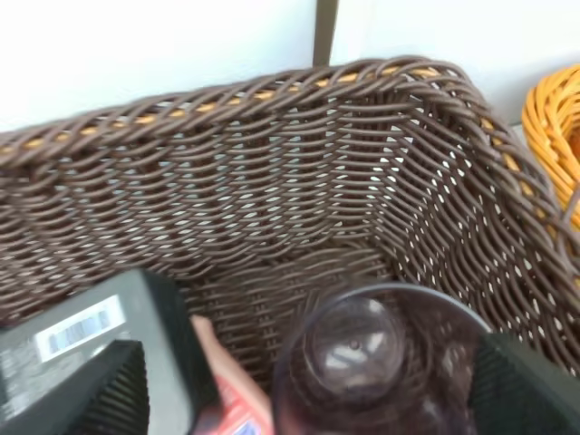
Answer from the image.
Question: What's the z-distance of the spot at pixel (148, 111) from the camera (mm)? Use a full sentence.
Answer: The distance from the camera to the spot at pixel (148, 111) is 212 mm.

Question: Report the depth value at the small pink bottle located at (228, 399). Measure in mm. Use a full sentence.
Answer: The small pink bottle located at (228, 399) appears at a camera distance of 216 mm.

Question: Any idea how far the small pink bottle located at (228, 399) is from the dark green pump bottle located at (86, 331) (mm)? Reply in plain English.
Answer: Straight-line distance, the small pink bottle located at (228, 399) to the dark green pump bottle located at (86, 331): 61 mm.

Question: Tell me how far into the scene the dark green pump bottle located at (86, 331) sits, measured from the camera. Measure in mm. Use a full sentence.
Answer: Relative to the camera, the dark green pump bottle located at (86, 331) sits at a depth of 192 mm.

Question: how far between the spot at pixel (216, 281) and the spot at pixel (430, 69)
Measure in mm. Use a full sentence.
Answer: Going straight from the spot at pixel (216, 281) to the spot at pixel (430, 69) covers 142 mm.

